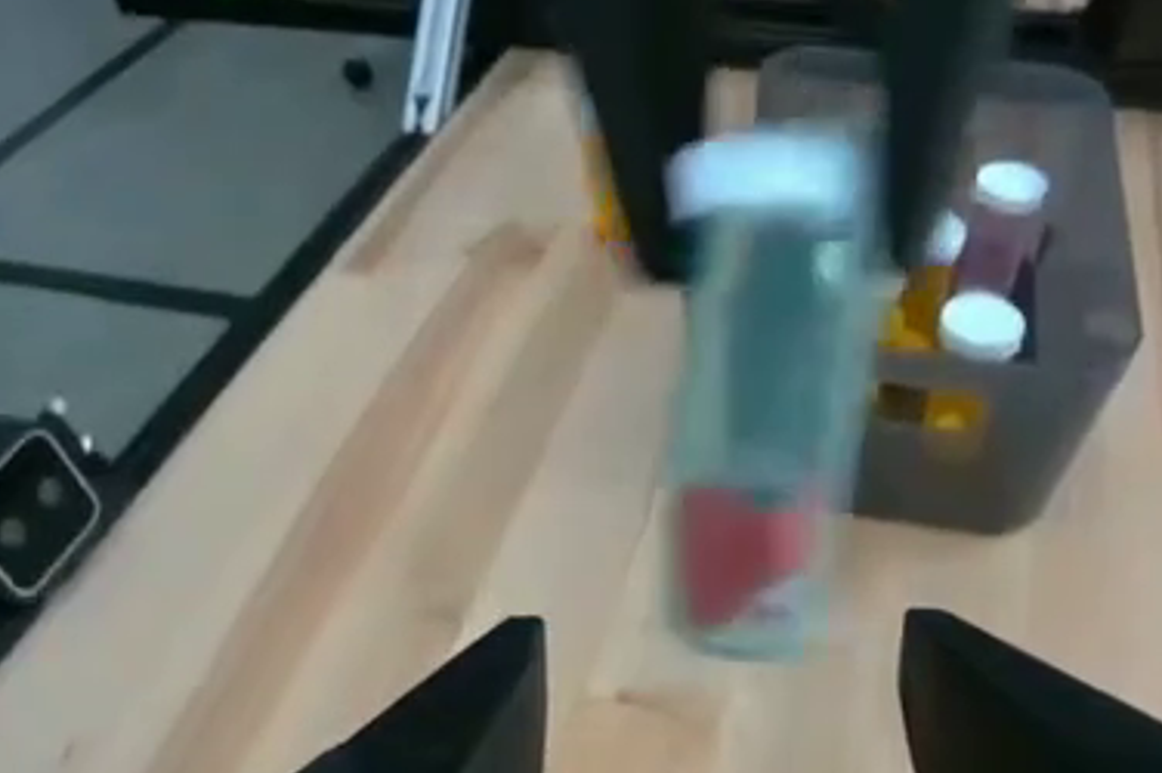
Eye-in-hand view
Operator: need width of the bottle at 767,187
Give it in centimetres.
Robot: Probably around 2.1 centimetres.
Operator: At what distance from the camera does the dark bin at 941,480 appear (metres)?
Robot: Estimated at 0.337 metres.
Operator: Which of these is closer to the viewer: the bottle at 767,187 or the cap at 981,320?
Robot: The bottle is closer.
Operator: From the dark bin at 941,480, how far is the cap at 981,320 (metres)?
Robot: roughly 0.054 metres
